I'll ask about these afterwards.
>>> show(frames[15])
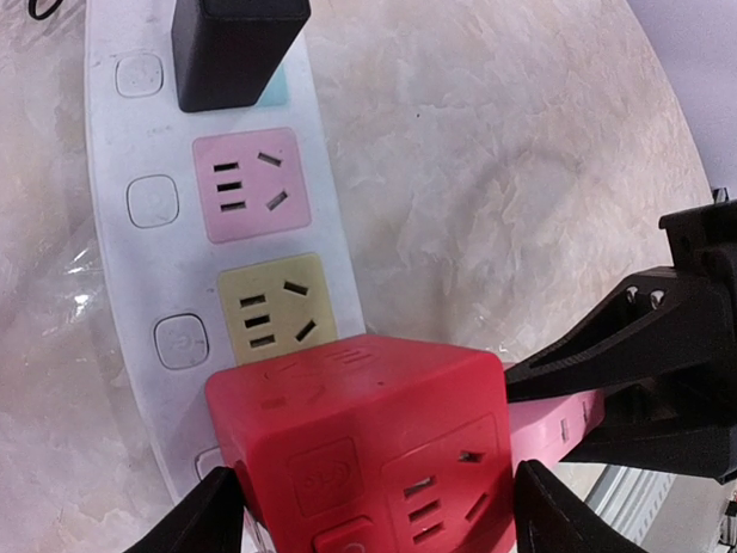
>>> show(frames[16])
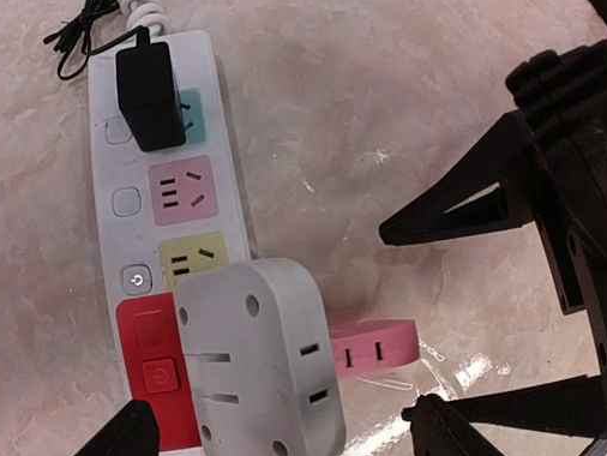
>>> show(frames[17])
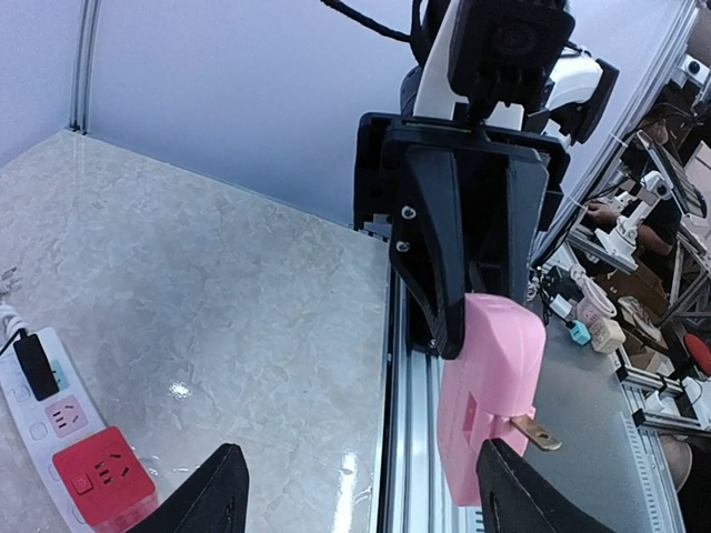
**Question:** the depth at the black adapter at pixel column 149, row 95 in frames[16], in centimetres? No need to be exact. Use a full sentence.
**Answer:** The black adapter at pixel column 149, row 95 in frames[16] lies at roughly 17 cm from the camera.

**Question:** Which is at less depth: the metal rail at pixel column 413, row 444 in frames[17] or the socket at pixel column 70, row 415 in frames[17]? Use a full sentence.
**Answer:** The nearer to the camera, of the metal rail at pixel column 413, row 444 in frames[17] and the socket at pixel column 70, row 415 in frames[17], is the socket.

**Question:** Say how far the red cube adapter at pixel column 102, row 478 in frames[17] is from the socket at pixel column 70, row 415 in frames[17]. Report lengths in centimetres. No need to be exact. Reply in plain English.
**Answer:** Straight-line distance, the red cube adapter at pixel column 102, row 478 in frames[17] to the socket at pixel column 70, row 415 in frames[17]: 10 cm.

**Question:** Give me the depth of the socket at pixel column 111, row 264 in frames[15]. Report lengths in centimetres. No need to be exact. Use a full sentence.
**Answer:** From the look of it, the socket at pixel column 111, row 264 in frames[15] is 11 cm from the camera.

